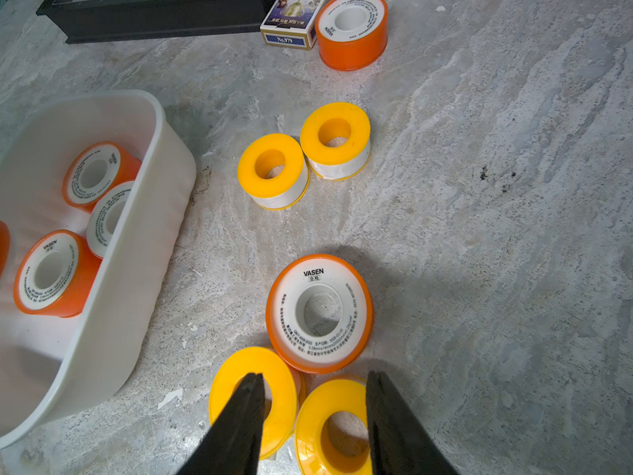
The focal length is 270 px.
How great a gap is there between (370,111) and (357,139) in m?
0.051

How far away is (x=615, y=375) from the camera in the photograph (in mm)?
151

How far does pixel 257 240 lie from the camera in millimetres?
220

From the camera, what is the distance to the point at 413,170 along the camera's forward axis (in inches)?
8.43

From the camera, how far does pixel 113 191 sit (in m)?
0.230

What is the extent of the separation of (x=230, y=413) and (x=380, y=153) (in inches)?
7.99

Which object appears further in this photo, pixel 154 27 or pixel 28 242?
pixel 154 27

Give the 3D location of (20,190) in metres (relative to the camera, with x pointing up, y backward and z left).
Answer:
(0.040, -0.235, 0.270)

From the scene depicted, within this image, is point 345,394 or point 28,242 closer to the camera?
point 345,394

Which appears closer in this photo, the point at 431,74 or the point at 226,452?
the point at 226,452

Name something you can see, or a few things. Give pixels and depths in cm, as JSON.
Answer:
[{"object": "grey marbled counter", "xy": [499, 206], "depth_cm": 19.2}, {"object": "blue card pack", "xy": [290, 25], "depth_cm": 27.4}]

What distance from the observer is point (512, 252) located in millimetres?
181

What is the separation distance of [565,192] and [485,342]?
0.112m

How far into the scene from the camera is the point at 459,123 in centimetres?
22.0

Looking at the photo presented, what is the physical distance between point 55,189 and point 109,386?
0.641 ft

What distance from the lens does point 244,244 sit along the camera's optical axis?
0.726ft

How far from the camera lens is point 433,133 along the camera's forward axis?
221 mm

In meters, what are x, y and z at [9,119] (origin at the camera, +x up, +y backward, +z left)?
(0.143, -0.333, 0.398)
